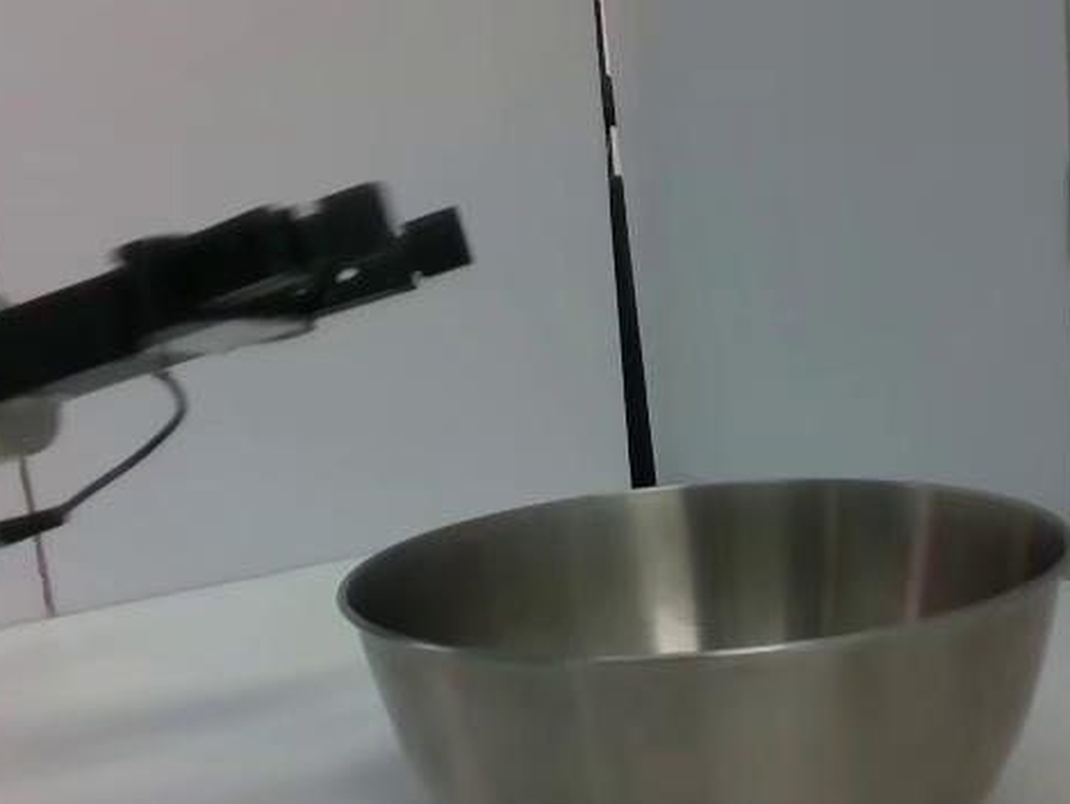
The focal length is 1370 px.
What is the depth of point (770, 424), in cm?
90.3
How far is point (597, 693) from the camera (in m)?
0.336
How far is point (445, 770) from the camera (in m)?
0.382
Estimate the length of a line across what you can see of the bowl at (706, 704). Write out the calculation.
Physical size ≈ 18.0 cm
Opposite edges: (389, 714), (1037, 680)
Size in the image = √((1037 − 389)² + (714 − 680)²) = 649 px
